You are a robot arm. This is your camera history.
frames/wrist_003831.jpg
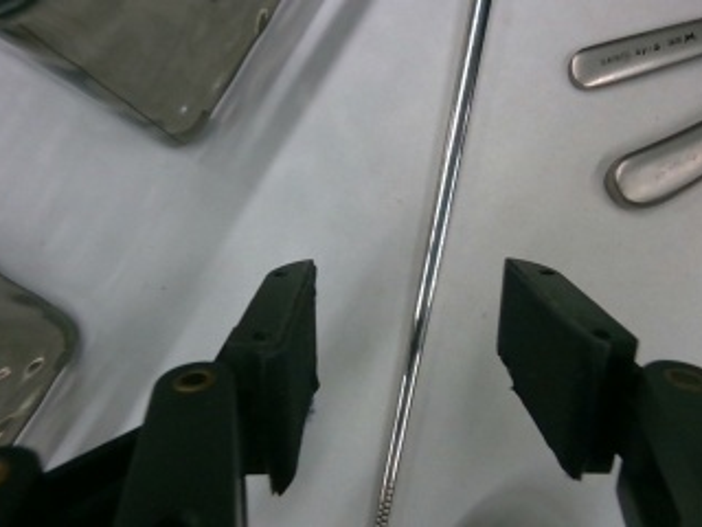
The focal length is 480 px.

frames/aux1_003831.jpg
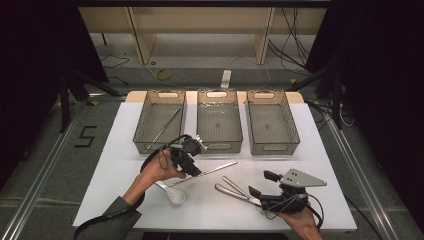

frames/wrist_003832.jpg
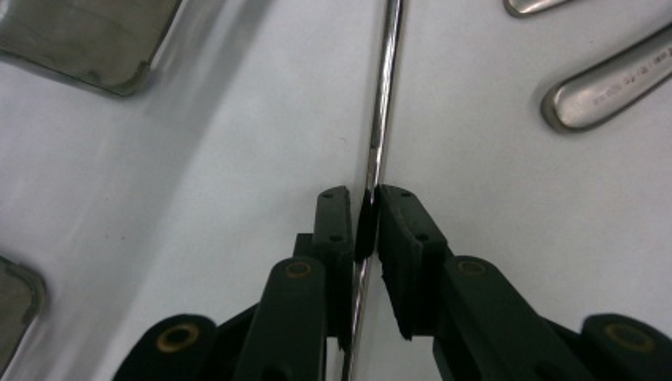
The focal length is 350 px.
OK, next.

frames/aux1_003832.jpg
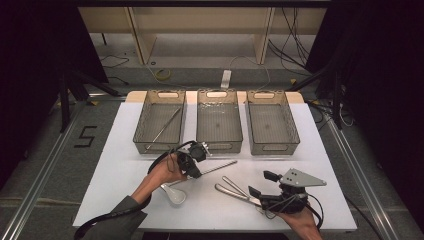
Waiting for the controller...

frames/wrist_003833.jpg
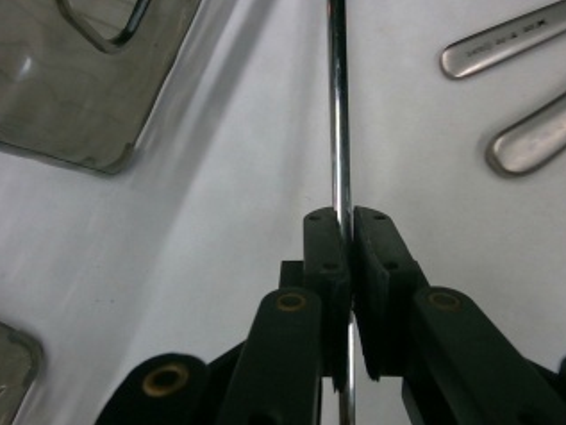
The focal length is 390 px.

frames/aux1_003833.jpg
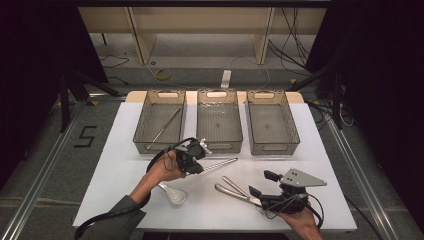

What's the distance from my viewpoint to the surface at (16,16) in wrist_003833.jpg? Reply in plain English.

In camera coordinates, the surface at (16,16) in wrist_003833.jpg has a depth of 0.076 metres.

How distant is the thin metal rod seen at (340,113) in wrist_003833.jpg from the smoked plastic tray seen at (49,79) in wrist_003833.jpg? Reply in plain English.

The actual distance between the smoked plastic tray seen at (49,79) in wrist_003833.jpg and the thin metal rod seen at (340,113) in wrist_003833.jpg is close to 0.086 metres.

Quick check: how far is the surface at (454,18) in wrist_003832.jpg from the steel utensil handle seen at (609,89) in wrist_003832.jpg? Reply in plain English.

Straight-line distance, the surface at (454,18) in wrist_003832.jpg to the steel utensil handle seen at (609,89) in wrist_003832.jpg: 0.053 metres.

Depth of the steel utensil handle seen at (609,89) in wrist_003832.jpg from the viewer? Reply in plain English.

The steel utensil handle seen at (609,89) in wrist_003832.jpg lies at roughly 0.107 metres from the camera.

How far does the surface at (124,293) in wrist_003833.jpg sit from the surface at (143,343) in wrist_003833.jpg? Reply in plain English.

The surface at (143,343) in wrist_003833.jpg and the surface at (124,293) in wrist_003833.jpg sit about 0.019 metres from each other.

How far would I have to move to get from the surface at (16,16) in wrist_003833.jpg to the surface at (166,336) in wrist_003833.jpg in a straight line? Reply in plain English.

As the crow flies, the surface at (16,16) in wrist_003833.jpg to the surface at (166,336) in wrist_003833.jpg is 0.100 metres.

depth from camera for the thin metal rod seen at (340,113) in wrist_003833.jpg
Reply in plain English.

The camera sees the thin metal rod seen at (340,113) in wrist_003833.jpg at a depth of 0.136 metres.

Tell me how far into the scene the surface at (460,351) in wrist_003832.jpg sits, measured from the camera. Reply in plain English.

Looking through the camera, the surface at (460,351) in wrist_003832.jpg is about 0.058 metres away.

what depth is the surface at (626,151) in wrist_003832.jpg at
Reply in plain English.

The z-distance from the camera to the surface at (626,151) in wrist_003832.jpg is 0.111 metres.

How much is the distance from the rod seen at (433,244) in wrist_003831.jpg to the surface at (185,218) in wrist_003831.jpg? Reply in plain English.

Measured point to point, the rod seen at (433,244) in wrist_003831.jpg and the surface at (185,218) in wrist_003831.jpg are 0.076 metres apart.

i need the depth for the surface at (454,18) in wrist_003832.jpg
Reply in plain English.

The estimated depth of the surface at (454,18) in wrist_003832.jpg from the camera is 0.108 metres.

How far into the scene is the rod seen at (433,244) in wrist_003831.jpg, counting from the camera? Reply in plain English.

The rod seen at (433,244) in wrist_003831.jpg sits 0.145 metres from the camera.

